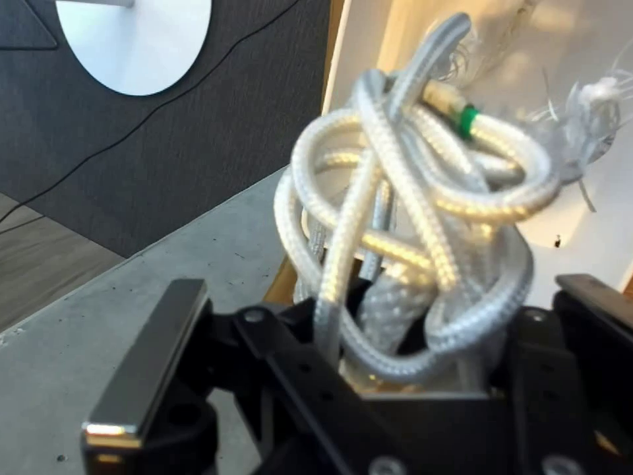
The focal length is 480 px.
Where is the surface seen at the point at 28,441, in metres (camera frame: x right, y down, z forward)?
(-0.286, 0.203, 0.459)

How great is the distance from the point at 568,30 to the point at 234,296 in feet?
1.785

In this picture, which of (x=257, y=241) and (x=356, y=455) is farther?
(x=257, y=241)

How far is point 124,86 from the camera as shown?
61.44 inches

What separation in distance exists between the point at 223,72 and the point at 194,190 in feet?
1.323

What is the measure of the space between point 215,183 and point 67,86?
671mm

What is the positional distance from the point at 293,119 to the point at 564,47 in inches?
37.44

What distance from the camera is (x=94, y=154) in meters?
1.717

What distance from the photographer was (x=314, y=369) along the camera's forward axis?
0.319 feet

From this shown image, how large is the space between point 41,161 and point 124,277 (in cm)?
139.2

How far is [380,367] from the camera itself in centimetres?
13.2

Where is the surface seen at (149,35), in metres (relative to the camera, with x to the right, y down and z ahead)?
(-0.519, -0.628, 1.463)

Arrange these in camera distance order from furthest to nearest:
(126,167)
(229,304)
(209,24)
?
(126,167) > (209,24) > (229,304)

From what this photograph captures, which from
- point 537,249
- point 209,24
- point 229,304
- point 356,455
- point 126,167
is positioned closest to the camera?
point 356,455

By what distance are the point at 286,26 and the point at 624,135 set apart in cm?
100.8

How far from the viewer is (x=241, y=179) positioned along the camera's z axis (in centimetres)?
153.7

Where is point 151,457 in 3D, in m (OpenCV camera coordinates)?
(-0.029, 0.039, 0.083)

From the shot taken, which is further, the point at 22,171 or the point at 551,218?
the point at 22,171

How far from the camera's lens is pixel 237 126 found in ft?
4.843

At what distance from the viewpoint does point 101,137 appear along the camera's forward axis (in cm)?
168.1

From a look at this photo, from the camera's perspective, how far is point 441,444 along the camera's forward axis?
88 millimetres

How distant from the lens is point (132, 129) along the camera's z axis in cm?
162.3

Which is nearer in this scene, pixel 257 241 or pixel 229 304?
pixel 229 304
